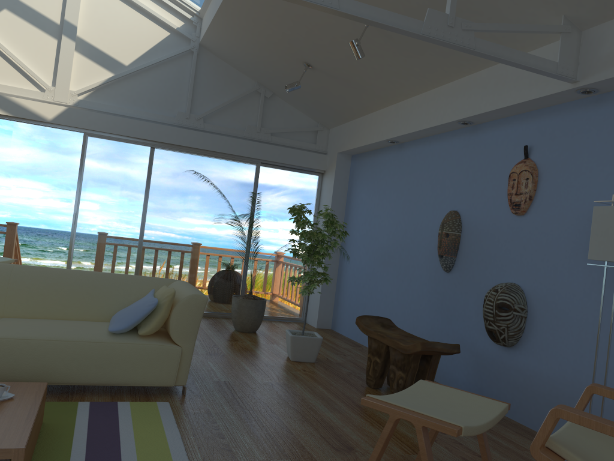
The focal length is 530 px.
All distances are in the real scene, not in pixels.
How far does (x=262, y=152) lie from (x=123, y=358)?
3.90 meters

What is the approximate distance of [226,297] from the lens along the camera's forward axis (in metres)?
6.57

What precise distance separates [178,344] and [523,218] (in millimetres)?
2547

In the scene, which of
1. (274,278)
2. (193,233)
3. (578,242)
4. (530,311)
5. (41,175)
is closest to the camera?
(578,242)

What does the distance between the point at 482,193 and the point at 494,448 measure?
200 centimetres

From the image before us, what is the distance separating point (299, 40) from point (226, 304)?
323 centimetres

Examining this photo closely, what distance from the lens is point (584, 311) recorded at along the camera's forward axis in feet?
10.7

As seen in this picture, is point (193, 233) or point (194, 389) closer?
point (194, 389)

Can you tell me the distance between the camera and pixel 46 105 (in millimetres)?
5745

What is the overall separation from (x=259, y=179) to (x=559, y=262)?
405cm

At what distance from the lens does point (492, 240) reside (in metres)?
4.11

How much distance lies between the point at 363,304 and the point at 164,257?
2392mm

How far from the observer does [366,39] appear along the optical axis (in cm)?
454

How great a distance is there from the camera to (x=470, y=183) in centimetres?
444

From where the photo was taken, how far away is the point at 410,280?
5120 millimetres

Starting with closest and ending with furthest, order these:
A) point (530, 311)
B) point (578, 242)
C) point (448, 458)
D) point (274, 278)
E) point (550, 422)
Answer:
point (550, 422) → point (448, 458) → point (578, 242) → point (530, 311) → point (274, 278)

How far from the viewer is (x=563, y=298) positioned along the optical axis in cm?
342

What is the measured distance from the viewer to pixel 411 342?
376 centimetres

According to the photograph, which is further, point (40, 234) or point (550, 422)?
point (40, 234)

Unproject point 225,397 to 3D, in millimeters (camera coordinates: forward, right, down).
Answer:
(3422, -523, 1075)

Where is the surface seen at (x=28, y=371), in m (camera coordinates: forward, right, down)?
(2.98, -1.56, 0.79)

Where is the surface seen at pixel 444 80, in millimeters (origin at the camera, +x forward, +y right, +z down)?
(4562, 1176, -1284)
